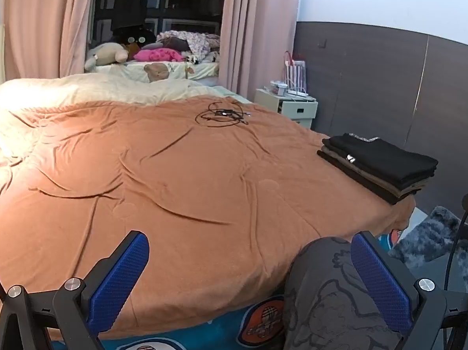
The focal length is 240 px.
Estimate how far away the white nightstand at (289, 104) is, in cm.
195.4
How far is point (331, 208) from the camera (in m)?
0.546
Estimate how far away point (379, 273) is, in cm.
7.8
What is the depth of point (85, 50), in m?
1.301
